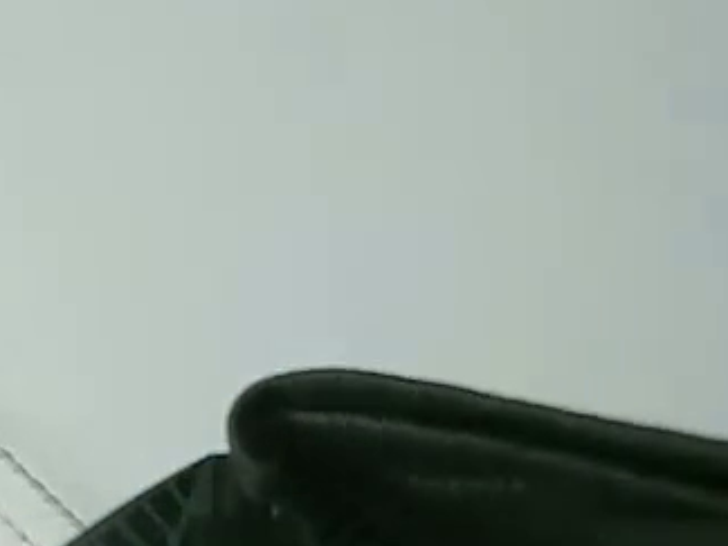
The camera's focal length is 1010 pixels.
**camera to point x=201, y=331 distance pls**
Approx. 22.6 inches

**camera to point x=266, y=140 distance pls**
Approx. 21.7 inches

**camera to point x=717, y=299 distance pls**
Approx. 20.8 inches

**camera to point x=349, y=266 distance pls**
Approx. 21.9 inches

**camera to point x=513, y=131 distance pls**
Approx. 20.9 inches

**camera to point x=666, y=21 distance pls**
Approx. 20.1 inches

